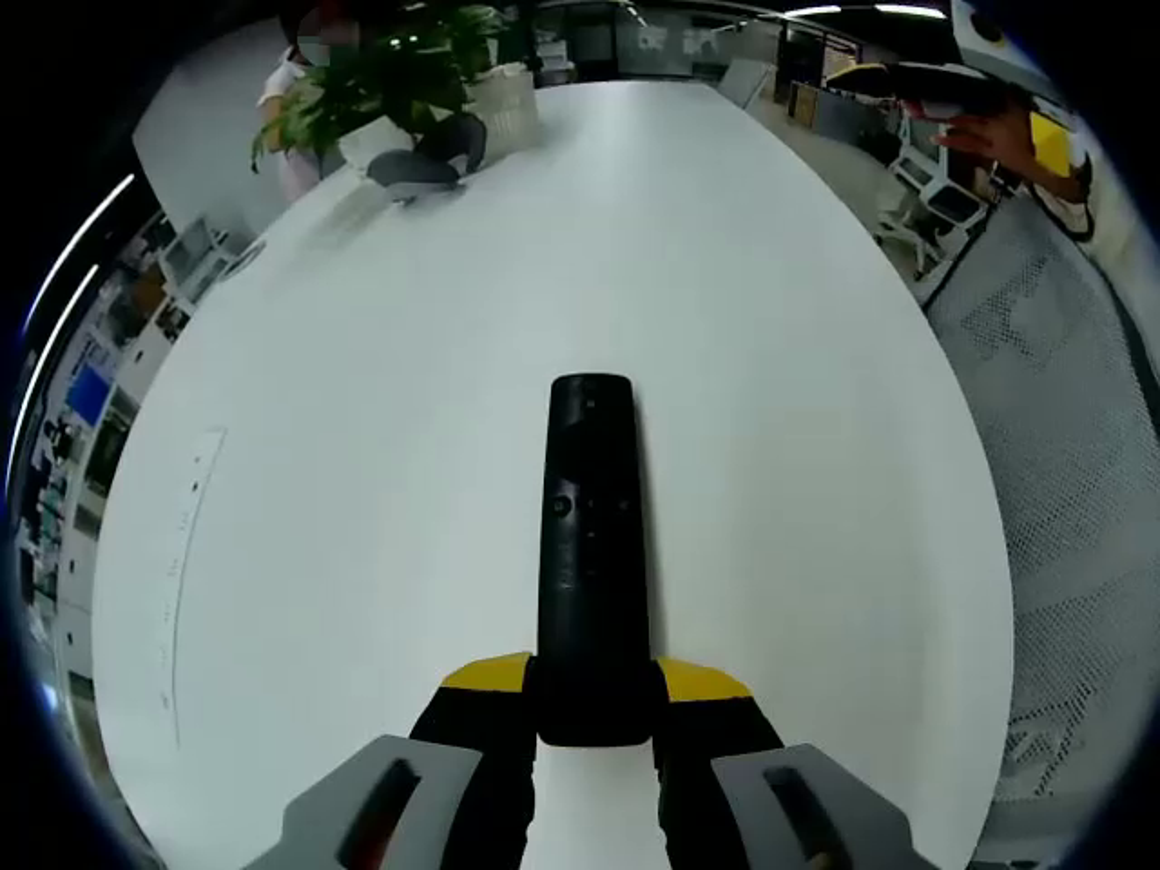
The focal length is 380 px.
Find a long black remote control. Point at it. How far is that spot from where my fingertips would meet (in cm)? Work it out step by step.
Where the fingertips would meet: at (591, 611), depth ~ 12.4 cm
Long black remote control: at (593, 669), depth ~ 10.8 cm
Ahead = object depth - fingertip depth = 10.8 - 12.4 = -1.6 cm
Right of the fingertips ~ 0.1 cm
Down from the fingertips ~ 1.4 cm
Total distance = sqrt(ahead**2 + right**2 + down**2) = sqrt((-1.6)**2 + 0.1**2 + 1.4**2) = 2.1 cm
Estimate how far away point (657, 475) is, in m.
0.17
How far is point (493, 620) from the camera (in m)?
0.14
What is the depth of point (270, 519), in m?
0.17
